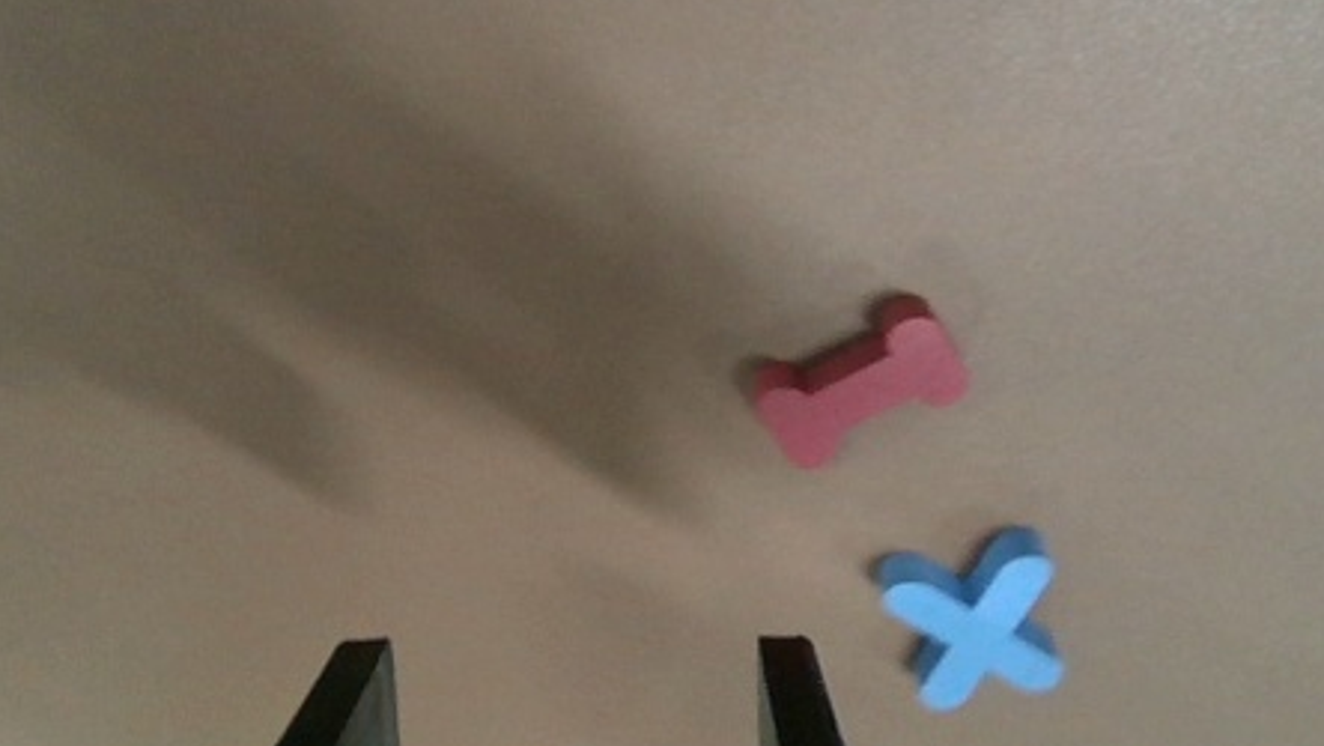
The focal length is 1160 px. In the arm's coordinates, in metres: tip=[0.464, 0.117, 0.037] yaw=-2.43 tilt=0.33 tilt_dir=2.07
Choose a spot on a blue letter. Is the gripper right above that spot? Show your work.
Blue letter: pixel (976, 619)
Going straight down, the gripper lands at: (603, 509)
Offset right in the image ≈ 0.065 m
Offset up in the image ≈ -0.016 m
Image right, in the arm's axes = (cos(yaw), sin(yaw)) = (cos(-2.43), sin(-2.43)) = (-0.757, -0.653)
Image up, in the arm's axes = (-sin(yaw), cos(yaw)) = (0.653, -0.757)
Move = offset right · image right + offset up · image up = 0.065 · (-0.757, -0.653) + (-0.016) · (0.653, -0.757) = (-0.060, -0.030) m
Goal = tip + move = (0.464, 0.117) + (-0.060, -0.030) = (0.404, 0.087) m
Distance to move = √((-0.060)² + (-0.030)²) = 0.067 m
Lined up (within 0.02 m)? 0.067 ≥ 0.02, so no
